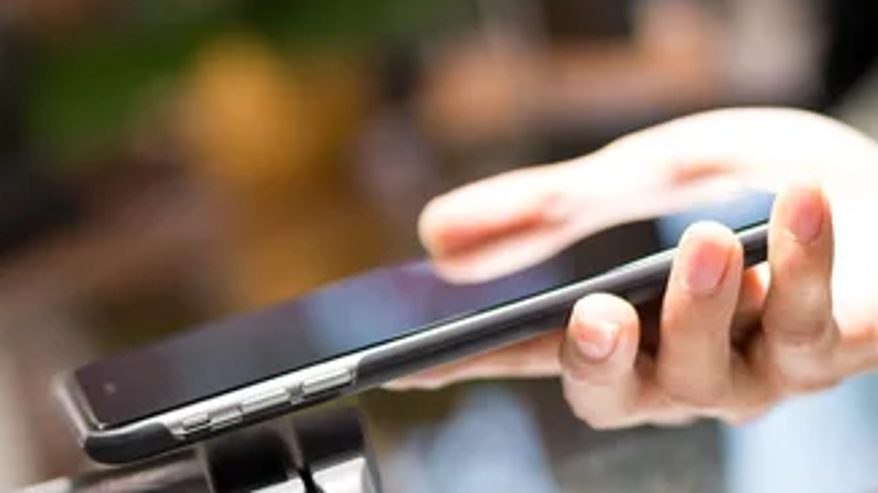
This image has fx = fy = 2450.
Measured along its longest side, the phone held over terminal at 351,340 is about 150 millimeters.
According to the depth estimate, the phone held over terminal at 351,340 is 511 millimeters from the camera.
